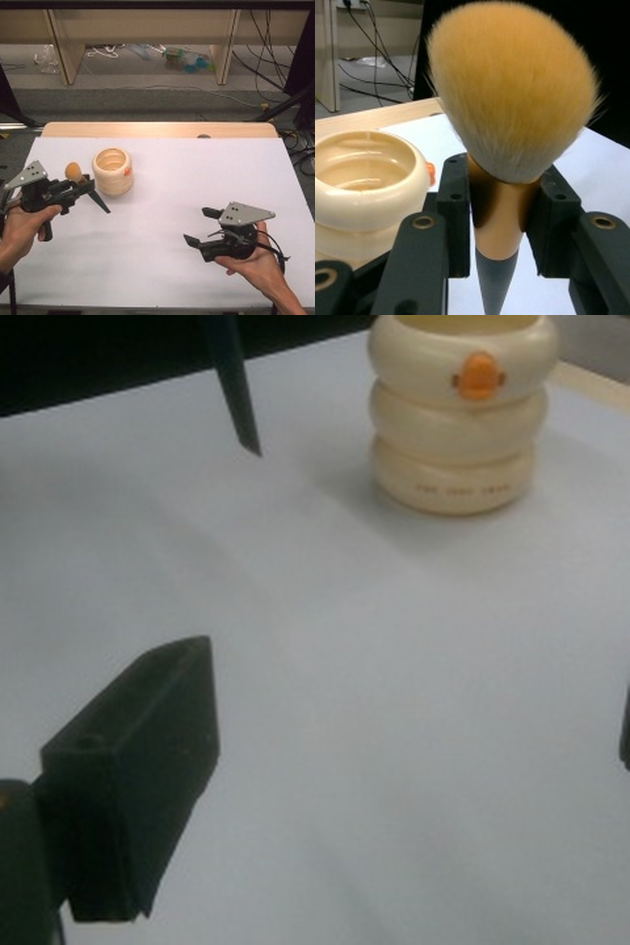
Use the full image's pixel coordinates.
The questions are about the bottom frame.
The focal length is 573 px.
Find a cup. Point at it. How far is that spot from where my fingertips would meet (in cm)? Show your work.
Where the fingertips would meet: at (411, 663), depth: about 11.2 cm
Cup: at (460, 421), depth: about 29.7 cm
Ahead = object depth - fingertip depth = 29.7 - 11.2 = 18.5 cm
Right of the fingertips: about 4.0 cm
Down from the fingertips: about -11.5 cm
Straight-line distance = sqrt(ahead^2 + right^2 + down^2) = sqrt(18.5^2 + 4.0^2 + (-11.5)^2) = 22.1 cm
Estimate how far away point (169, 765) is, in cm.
8.0
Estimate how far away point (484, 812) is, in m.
0.21
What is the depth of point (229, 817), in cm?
20.7
